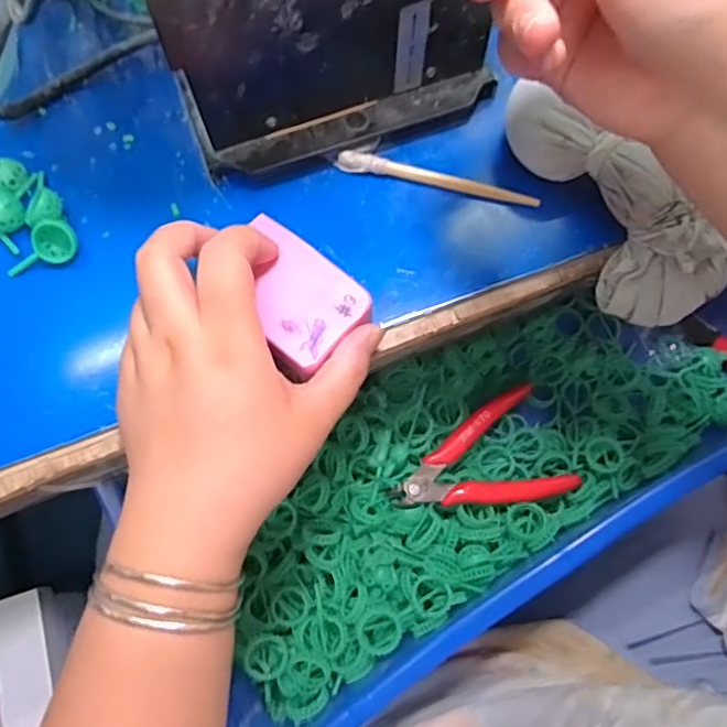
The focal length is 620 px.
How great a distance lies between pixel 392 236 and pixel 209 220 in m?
0.094

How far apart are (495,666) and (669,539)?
160mm

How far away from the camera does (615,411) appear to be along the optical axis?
0.425 metres

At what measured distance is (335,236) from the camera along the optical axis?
31.3 cm

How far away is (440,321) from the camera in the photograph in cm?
30.4

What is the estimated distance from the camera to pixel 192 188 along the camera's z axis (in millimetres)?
325

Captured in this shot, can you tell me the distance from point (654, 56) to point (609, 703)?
0.286 metres

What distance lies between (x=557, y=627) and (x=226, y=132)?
366mm

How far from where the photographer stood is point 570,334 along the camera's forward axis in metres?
0.440

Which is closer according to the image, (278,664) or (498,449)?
(278,664)

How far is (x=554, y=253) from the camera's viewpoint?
1.013ft

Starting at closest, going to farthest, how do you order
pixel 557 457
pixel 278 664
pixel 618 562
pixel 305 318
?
pixel 305 318 → pixel 278 664 → pixel 557 457 → pixel 618 562

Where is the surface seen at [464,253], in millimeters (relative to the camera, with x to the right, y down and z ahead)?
(51, -55, 311)

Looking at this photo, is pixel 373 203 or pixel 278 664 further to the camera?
pixel 278 664

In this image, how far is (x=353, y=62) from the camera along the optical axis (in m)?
0.294

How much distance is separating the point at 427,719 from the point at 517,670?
63 mm

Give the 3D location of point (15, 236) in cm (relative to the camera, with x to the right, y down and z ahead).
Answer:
(-17.5, -6.4, 31.2)

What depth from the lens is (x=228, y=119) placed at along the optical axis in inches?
11.66

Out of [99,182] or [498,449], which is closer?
[99,182]

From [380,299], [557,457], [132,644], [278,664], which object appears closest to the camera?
[132,644]

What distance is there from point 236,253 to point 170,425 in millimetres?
72

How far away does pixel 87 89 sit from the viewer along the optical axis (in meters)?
0.347

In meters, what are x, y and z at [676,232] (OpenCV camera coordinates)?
(0.138, -0.057, 0.273)
